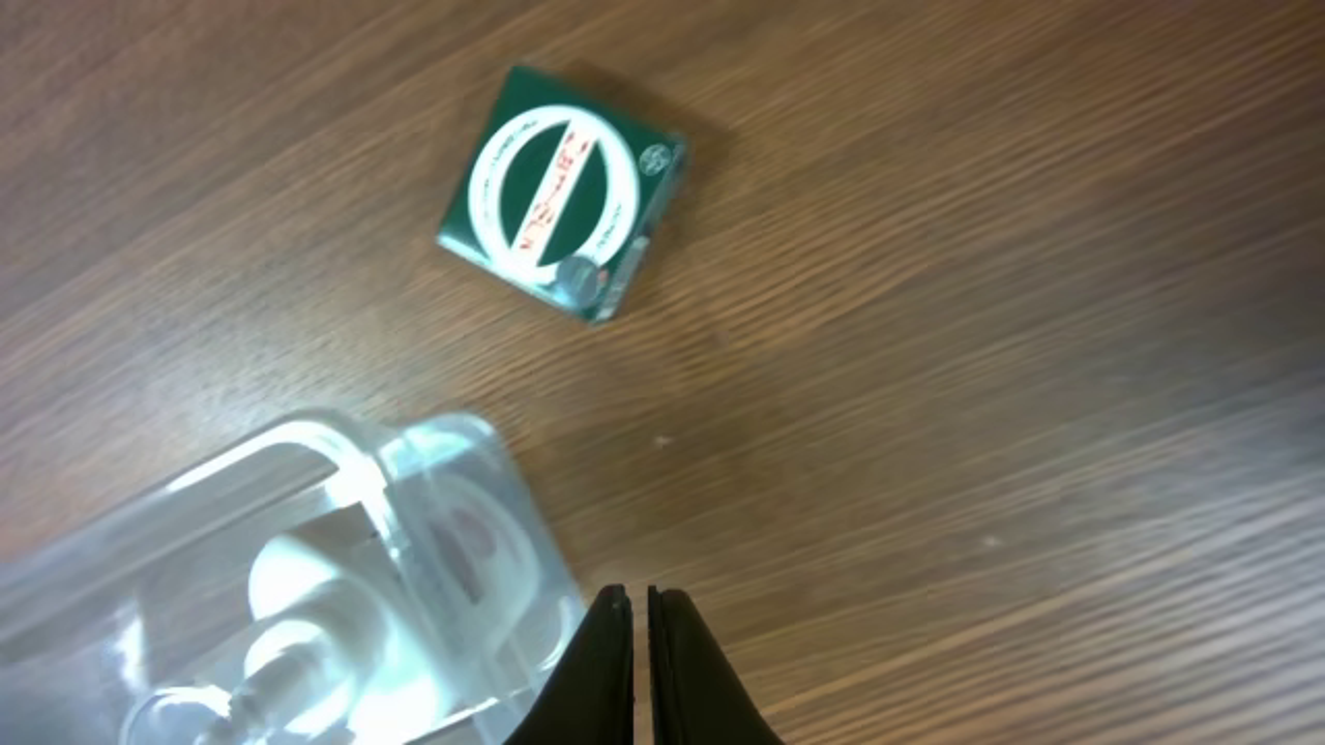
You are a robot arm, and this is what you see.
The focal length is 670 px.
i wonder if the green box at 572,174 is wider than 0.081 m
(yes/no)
No
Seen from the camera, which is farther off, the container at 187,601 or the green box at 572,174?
The container
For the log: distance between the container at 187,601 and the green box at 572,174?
About 0.244 m
